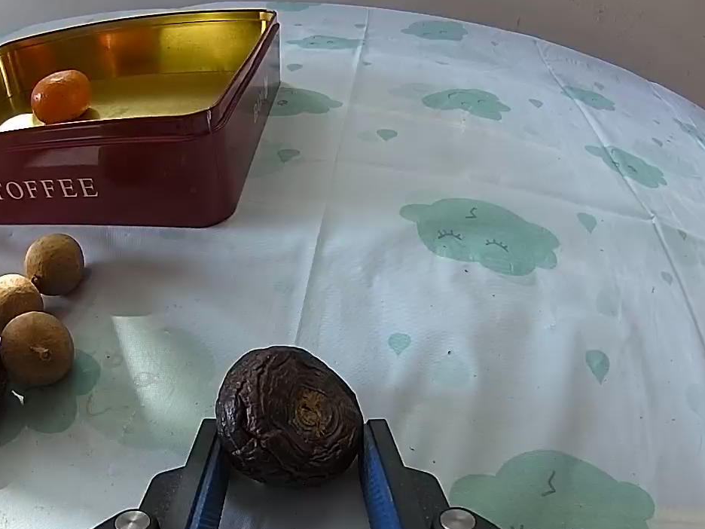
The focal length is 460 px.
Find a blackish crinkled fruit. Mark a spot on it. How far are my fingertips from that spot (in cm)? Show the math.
Where the fingertips would meet: pixel (299, 444), depth ≈ 12.9 cm
Blackish crinkled fruit: pixel (290, 422), depth ≈ 10.6 cm
Forward = object depth - fingertip depth = 10.6 - 12.9 = -2.3 cm
Right of the fingertips ≈ -0.2 cm
Down from the fingertips ≈ -1.2 cm
Straight-line distance = √(forward² + right² + down²) = √((-2.3)² + (-0.2)² + (-1.2)²) = 2.6 cm
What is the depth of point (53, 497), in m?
0.115
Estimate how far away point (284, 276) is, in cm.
17.0
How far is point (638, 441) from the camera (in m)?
0.123
